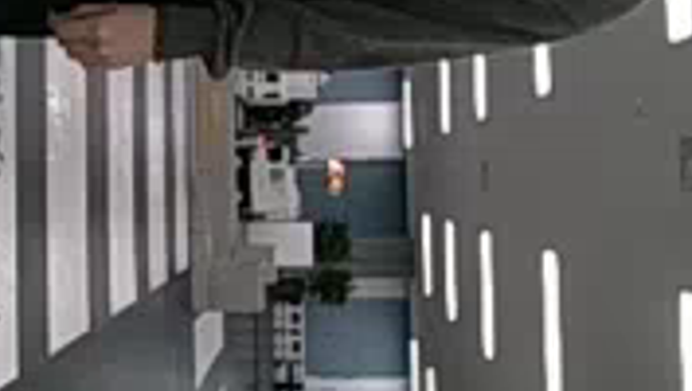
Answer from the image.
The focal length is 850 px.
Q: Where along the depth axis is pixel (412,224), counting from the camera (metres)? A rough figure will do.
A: About 9.28 metres
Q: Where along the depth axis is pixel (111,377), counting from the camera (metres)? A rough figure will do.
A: About 3.94 metres
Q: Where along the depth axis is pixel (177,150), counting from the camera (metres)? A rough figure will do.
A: About 5.84 metres
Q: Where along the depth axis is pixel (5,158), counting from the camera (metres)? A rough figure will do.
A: About 2.61 metres
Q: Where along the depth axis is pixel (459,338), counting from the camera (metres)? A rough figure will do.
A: About 8.58 metres
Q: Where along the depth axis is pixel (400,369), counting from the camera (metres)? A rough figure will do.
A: About 9.53 metres
